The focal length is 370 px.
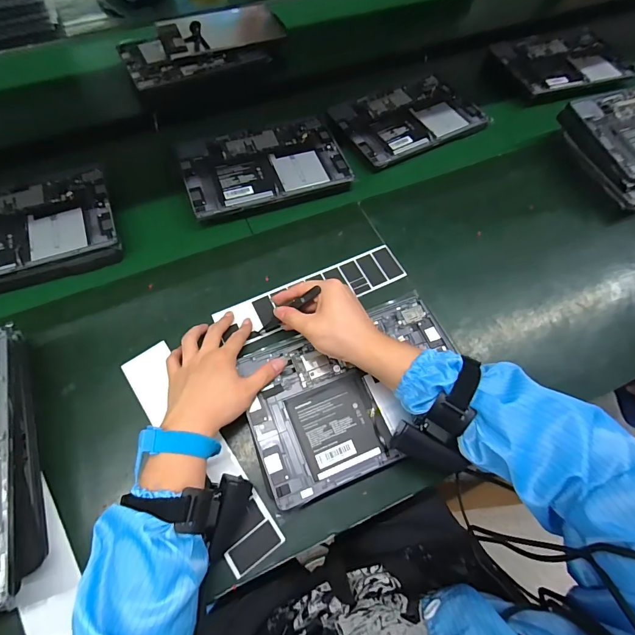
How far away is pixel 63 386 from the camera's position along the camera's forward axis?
43.0 centimetres

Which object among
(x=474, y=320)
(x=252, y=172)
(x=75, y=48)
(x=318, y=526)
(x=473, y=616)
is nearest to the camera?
(x=473, y=616)

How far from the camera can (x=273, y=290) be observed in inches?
19.93

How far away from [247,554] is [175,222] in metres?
0.449

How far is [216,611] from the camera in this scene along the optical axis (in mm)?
472

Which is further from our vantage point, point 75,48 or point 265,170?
point 75,48

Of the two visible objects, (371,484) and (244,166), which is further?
(244,166)

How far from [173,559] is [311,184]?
0.496 metres

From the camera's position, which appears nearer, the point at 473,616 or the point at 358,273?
the point at 473,616

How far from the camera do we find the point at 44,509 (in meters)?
0.365

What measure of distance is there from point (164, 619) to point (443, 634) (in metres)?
0.212

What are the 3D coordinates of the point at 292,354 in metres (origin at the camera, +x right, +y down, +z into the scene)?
(-0.031, 0.044, 0.445)

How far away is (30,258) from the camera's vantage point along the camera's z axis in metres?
0.480

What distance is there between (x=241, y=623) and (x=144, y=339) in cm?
37.5

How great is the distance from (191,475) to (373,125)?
0.610m

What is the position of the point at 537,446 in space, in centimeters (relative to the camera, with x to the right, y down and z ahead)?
(18.5, 11.0, 33.0)

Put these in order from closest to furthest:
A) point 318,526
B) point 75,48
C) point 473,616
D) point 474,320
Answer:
1. point 473,616
2. point 318,526
3. point 474,320
4. point 75,48

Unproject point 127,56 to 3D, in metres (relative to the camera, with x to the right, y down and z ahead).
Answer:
(-0.368, -0.503, 0.695)

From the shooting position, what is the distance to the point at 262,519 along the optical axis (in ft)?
1.287

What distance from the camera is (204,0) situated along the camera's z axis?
86.6cm

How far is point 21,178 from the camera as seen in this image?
55.2 cm

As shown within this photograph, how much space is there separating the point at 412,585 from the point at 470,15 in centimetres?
139.9

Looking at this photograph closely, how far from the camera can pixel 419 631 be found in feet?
1.035
